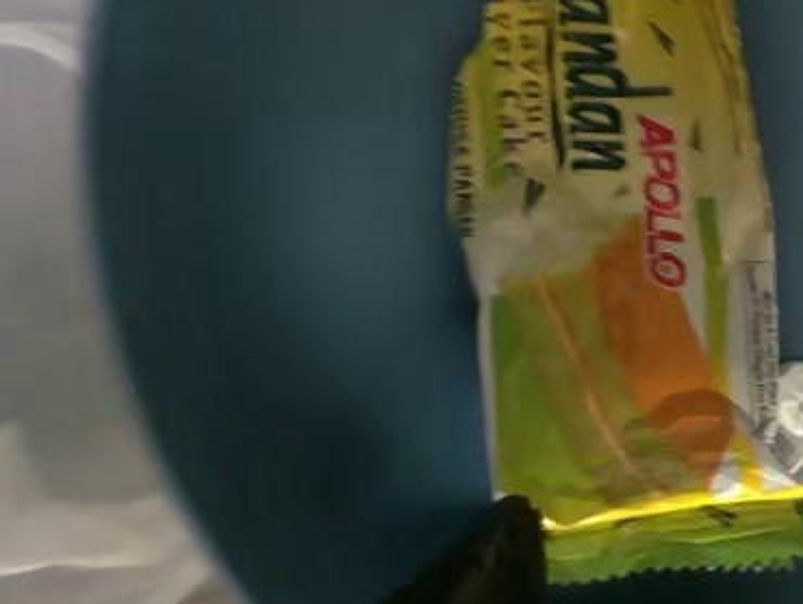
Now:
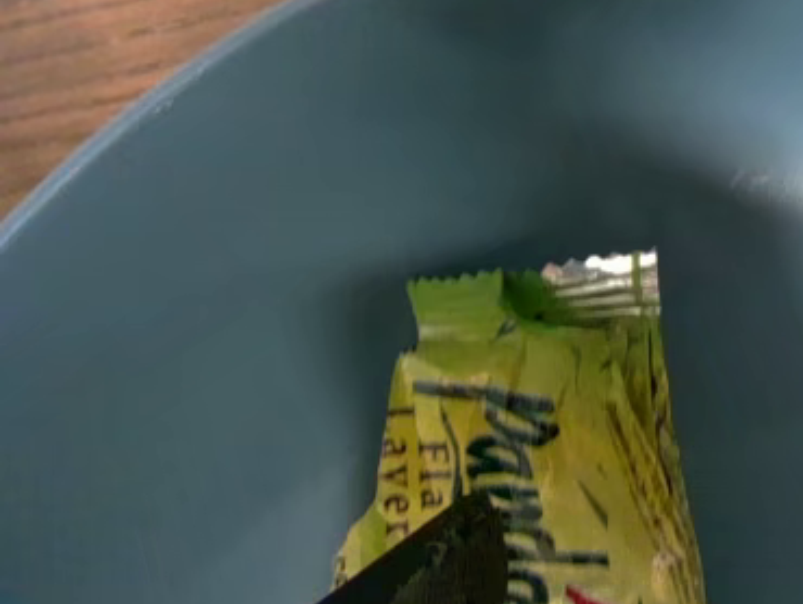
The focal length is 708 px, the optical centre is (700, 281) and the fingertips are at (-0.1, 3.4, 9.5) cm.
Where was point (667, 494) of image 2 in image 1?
[720, 26]
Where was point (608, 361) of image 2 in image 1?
out of view
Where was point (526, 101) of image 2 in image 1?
out of view
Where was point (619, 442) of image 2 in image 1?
out of view
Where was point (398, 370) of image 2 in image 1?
out of view
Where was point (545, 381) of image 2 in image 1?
out of view
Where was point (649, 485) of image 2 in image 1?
[708, 15]
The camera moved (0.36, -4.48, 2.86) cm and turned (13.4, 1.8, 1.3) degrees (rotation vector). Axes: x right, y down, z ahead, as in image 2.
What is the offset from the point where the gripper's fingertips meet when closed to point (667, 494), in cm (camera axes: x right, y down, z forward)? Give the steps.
In image 1: (720, 26)
Lens distortion: small
Corrected for the turn = (720, 26) rotated by (-13.4, -1.8, -1.3) degrees = (694, 201)
Parallax in y = 201 - 494 = -293 px
Pixels from centre = 201 - 281 = -80 px
Depth = (focal length × move down - pixels from centre × move ahead) / parallax = (708 × (-4.48) - (-80) × 2.86) / (-293) = (-3171.84 - (-228.8)) / (-293) = -2943.04 / (-293) = 10.0 cm
Right of the camera = (x - centre x) × depth / focal length = (667 - 700) × 10.0 / 708 = -0.5 cm
Down from the camera = (y - centre y) × depth / focal length = (494 - 281) × 10.0 / 708 = 3.0 cm
Offset = (right, down, depth) - fingertips = (-0.5, 3.0, 10.0) - (-0.1, 3.4, 9.5) = (-0.4, -0.4, 0.5) cm
If I closed now, would that point be between the fingertips? maybe
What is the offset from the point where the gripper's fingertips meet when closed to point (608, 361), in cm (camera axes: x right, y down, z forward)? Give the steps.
In image 1: out of view, so can't triangulate
Depth by eye ≈ 10.1 cm
Right of the camera = (x - centre x) × depth / focal length = (608 - 700) × 10.1 / 708 = -1.3 cm
Down from the camera = (y - centre y) × depth / focal length = (361 - 281) × 10.1 / 708 = 1.1 cm
Offset = (right, down, depth) - fingertips = (-1.3, 1.1, 10.1) - (-0.1, 3.4, 9.5) = (-1.2, -2.3, 0.6) cm
If I closed now, would that point be between the fingertips? maybe
